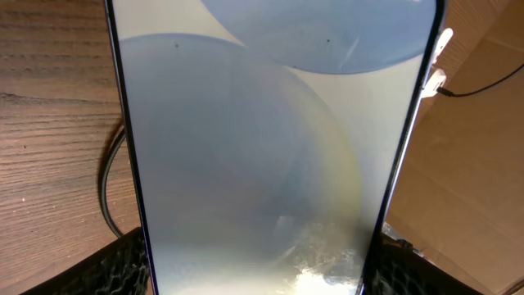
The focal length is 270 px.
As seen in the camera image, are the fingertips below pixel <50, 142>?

Yes.

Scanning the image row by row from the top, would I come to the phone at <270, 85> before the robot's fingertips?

Yes.

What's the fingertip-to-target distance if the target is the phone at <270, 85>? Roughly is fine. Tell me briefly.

Distance from the fingertips to the phone at <270, 85>: 2 in.

